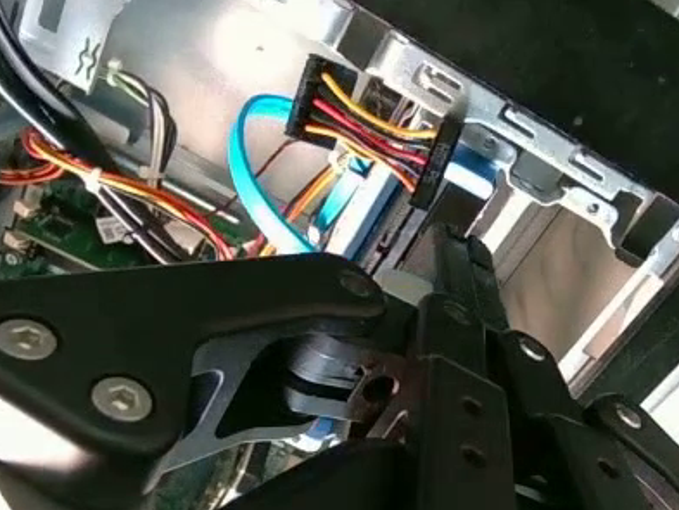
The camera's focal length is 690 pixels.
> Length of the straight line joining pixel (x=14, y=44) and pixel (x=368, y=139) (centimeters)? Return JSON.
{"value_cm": 12.7}
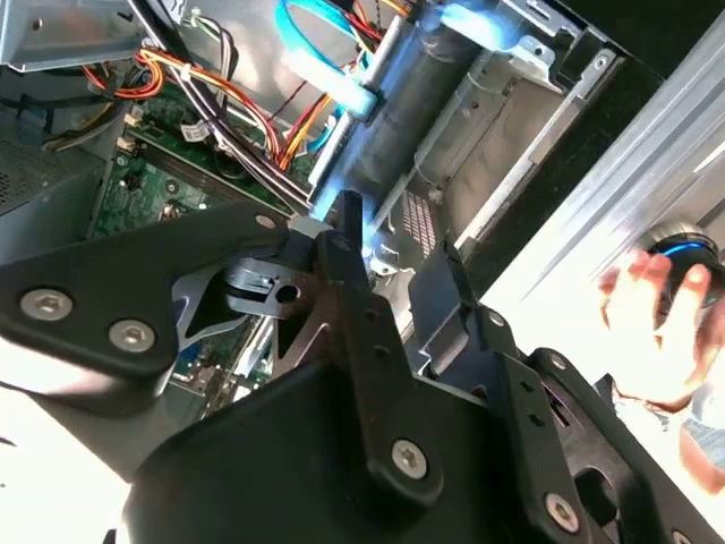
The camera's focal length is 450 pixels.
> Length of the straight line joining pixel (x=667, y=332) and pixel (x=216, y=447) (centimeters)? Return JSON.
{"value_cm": 39.7}
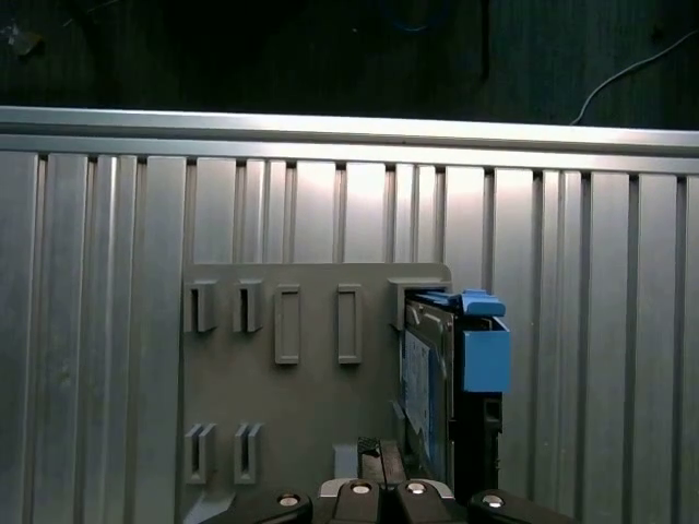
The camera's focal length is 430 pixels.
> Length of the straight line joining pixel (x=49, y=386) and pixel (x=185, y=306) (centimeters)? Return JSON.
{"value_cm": 13.7}
